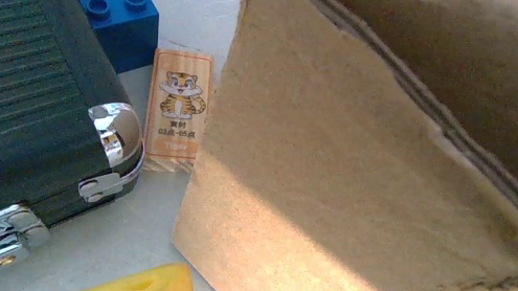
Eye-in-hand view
The box at (424, 135), when compared with the blue brick at (116, 4) in the photo, sits on the right.
Vertical direction of the blue brick at (116, 4) from the box at (424, 135) in the frame: up
The box at (424, 135), compared to the case at (59, 147), appears on the right side in the image.
With the case at (59, 147) as reference, camera depth of the box at (424, 135): closer.
With the blue brick at (116, 4) as reference, camera depth of the case at (59, 147): closer.
Vertical direction in the photo, the blue brick at (116, 4) to the case at (59, 147): down.
